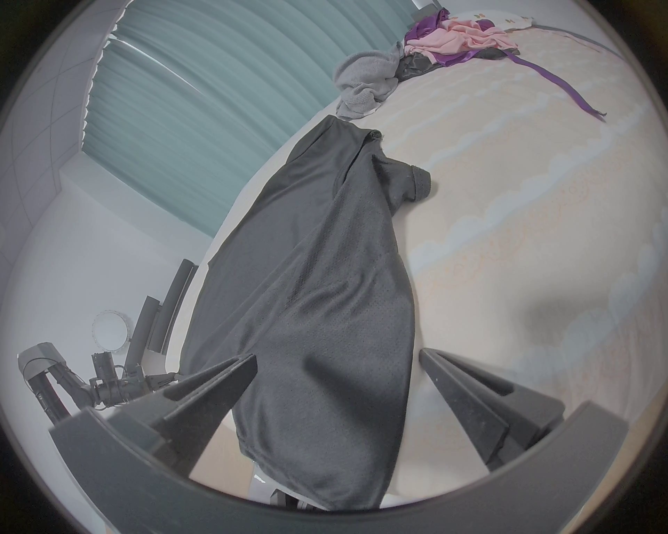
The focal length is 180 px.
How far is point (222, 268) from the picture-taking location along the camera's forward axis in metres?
0.389

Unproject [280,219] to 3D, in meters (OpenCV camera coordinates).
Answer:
(-0.083, -0.075, 0.271)

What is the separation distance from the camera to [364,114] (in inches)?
11.31

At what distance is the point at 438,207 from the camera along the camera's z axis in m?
0.106

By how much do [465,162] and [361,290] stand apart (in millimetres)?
124

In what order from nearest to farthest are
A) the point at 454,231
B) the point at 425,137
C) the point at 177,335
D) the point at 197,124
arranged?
the point at 454,231 < the point at 425,137 < the point at 177,335 < the point at 197,124

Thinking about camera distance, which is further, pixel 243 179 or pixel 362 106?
pixel 243 179

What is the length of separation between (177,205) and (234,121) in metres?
1.450

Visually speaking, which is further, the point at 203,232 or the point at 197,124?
the point at 203,232

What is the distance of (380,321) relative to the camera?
0.098 meters

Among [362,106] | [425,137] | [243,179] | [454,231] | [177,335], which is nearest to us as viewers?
[454,231]

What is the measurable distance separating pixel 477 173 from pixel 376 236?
86 millimetres

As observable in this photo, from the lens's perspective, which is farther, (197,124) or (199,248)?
(199,248)

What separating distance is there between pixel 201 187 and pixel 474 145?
95.87 inches

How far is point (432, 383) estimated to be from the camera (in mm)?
68

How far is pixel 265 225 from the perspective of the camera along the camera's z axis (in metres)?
0.305

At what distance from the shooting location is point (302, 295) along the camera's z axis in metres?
0.140

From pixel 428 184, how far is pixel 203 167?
2.233 metres

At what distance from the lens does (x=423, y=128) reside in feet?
0.511

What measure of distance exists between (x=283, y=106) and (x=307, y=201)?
1555 mm

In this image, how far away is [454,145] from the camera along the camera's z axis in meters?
0.118

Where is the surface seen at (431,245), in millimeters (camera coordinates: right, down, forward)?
(58, -13, 98)

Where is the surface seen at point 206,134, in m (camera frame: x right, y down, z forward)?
(-1.180, -1.236, 1.217)
